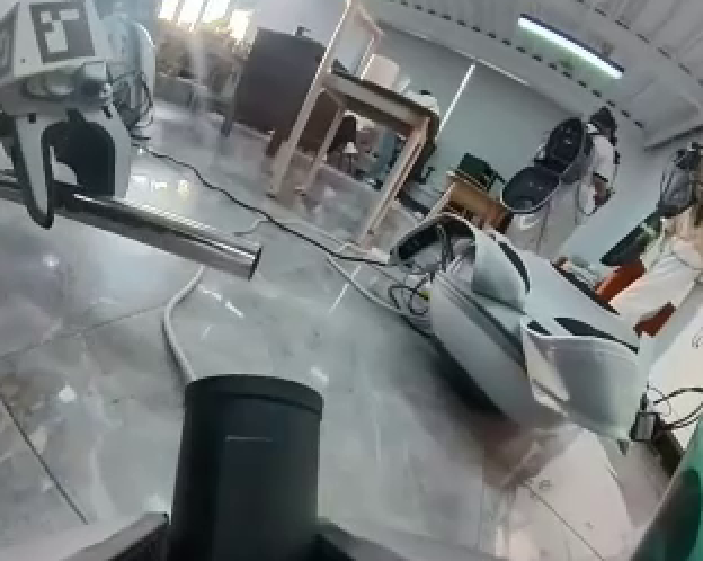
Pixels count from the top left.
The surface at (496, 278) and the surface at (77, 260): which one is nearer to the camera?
The surface at (77, 260)

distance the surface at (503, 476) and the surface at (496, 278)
About 261 mm

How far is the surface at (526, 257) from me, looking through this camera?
About 665 mm

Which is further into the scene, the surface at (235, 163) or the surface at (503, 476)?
The surface at (235, 163)

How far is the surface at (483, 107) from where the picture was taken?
About 4965 mm

